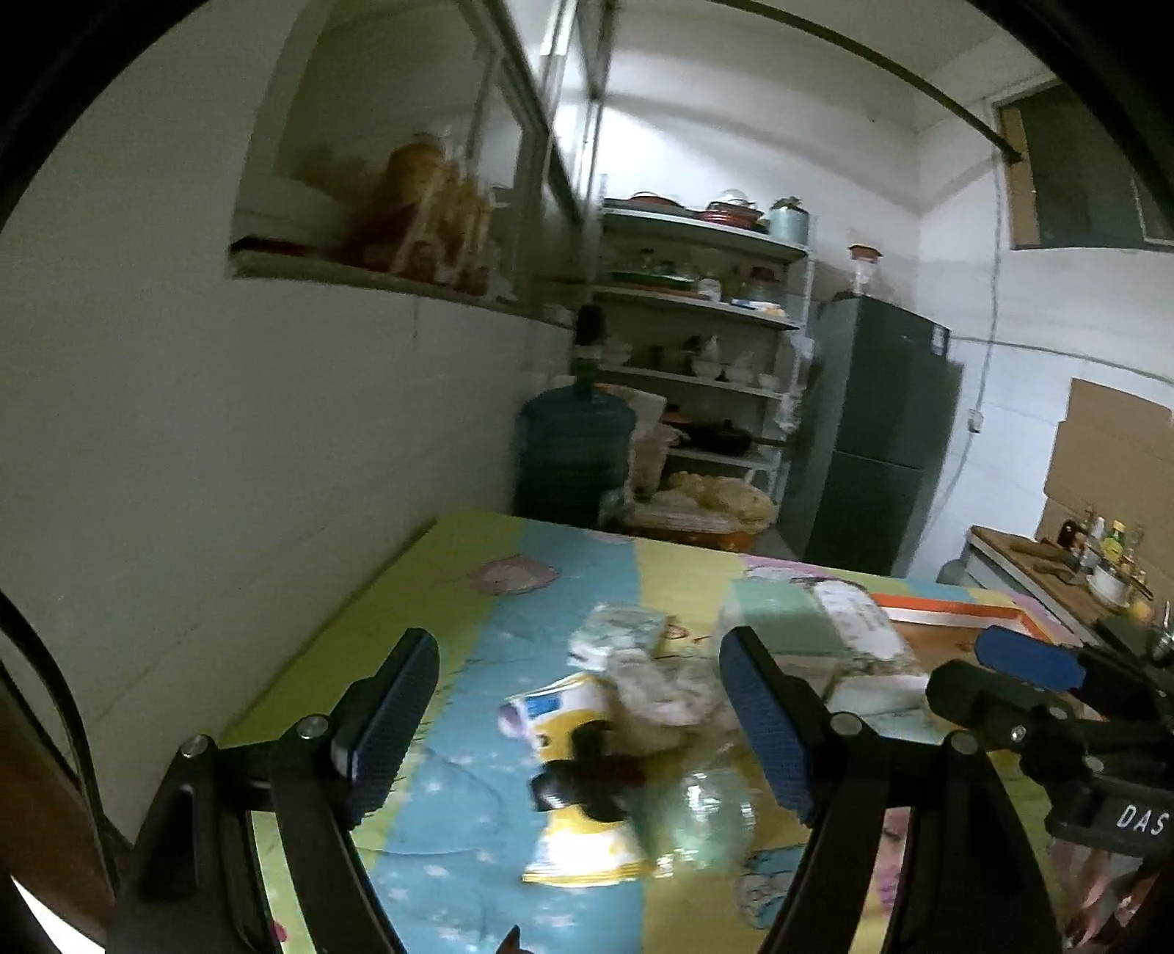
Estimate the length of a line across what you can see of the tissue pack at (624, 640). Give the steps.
Physical size ≈ 6.5 cm
Endpoints: (572, 634), (661, 645)
Size in pixels = √((661 - 572)² + (645 - 634)²) = 90 px
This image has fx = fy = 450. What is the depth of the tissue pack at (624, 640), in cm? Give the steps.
Distance = focal length × physical size / size in pixels = 450 × 6.5 / 90 = 32.5 cm
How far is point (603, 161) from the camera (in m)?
1.897
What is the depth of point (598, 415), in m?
1.031
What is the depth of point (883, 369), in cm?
161.2
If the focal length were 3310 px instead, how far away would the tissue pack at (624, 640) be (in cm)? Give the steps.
Distance = focal length × physical size / size in pixels = 3310 × 6.5 / 90 = 239.1 cm
